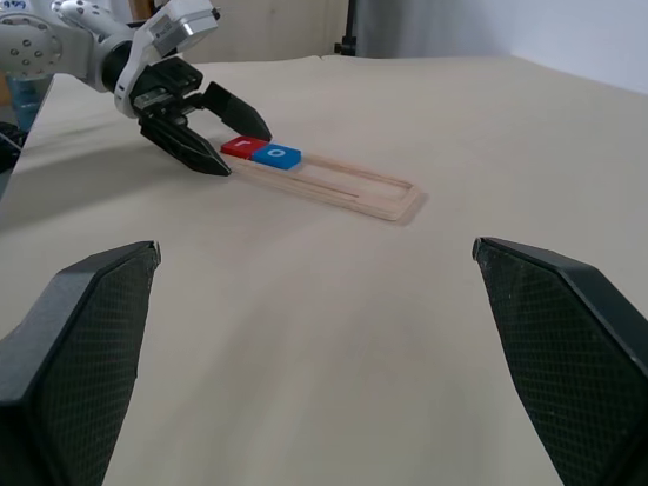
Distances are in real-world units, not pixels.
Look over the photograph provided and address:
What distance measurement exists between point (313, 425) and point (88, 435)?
0.377 ft

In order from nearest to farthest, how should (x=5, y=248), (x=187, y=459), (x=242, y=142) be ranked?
1. (x=187, y=459)
2. (x=5, y=248)
3. (x=242, y=142)

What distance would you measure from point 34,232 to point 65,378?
26.4cm

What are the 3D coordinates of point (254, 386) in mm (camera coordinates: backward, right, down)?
(-183, -27, 56)

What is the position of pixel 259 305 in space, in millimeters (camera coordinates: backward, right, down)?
(-224, -32, 30)

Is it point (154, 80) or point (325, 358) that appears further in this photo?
point (154, 80)

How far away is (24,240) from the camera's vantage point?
0.270m

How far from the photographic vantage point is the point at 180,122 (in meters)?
0.361

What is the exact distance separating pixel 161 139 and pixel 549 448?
1.118 ft

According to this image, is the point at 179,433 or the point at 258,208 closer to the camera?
the point at 179,433

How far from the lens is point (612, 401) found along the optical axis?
0.212ft

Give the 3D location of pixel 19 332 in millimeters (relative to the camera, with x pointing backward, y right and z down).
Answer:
(-61, -42, 12)

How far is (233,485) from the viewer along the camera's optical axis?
14.7 cm

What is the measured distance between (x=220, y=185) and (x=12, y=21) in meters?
0.191

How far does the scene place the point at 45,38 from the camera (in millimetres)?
330

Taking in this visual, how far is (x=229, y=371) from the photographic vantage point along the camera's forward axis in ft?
0.618

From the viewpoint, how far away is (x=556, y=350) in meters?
0.076

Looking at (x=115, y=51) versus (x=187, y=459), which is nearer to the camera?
(x=187, y=459)

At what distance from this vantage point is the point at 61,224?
0.287 m

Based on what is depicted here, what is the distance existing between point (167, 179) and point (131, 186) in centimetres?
2.7

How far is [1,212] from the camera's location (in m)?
0.295

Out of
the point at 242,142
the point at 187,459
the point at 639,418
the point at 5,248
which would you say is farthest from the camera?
the point at 242,142

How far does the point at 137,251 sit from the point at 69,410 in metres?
0.037
